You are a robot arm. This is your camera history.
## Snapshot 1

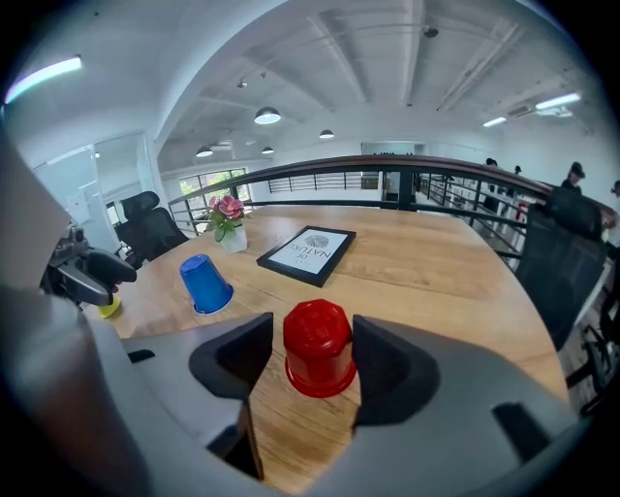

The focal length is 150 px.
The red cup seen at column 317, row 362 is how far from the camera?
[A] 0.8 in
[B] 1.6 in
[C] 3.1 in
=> [C] 3.1 in
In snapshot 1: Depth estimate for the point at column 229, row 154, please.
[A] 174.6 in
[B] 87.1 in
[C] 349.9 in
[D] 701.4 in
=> [A] 174.6 in
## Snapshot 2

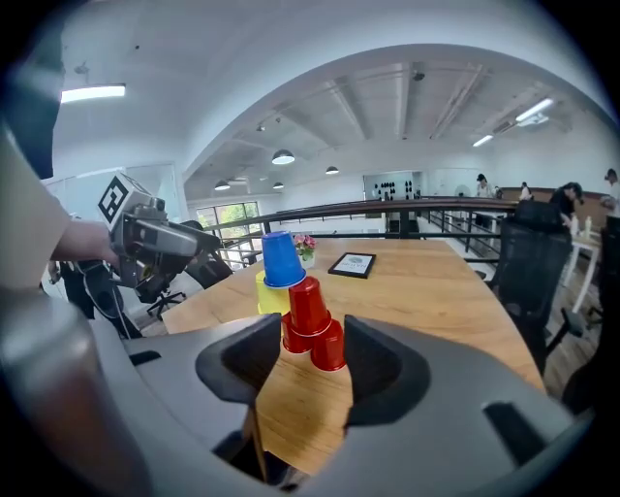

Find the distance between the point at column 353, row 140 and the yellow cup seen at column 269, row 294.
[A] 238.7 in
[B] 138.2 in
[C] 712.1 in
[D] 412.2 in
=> [A] 238.7 in
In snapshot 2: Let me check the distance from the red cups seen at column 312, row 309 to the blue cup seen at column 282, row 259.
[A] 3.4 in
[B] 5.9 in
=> [A] 3.4 in
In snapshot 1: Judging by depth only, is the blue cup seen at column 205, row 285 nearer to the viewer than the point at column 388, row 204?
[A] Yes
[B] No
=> [A] Yes
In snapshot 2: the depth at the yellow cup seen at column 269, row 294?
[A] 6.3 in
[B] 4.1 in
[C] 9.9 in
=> [C] 9.9 in
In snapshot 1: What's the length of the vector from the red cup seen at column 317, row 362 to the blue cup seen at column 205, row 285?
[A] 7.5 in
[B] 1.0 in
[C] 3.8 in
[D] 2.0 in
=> [A] 7.5 in
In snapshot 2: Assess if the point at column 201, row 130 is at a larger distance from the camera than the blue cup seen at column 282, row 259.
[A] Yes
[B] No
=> [A] Yes
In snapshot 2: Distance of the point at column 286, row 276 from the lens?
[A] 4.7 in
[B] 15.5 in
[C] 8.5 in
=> [C] 8.5 in
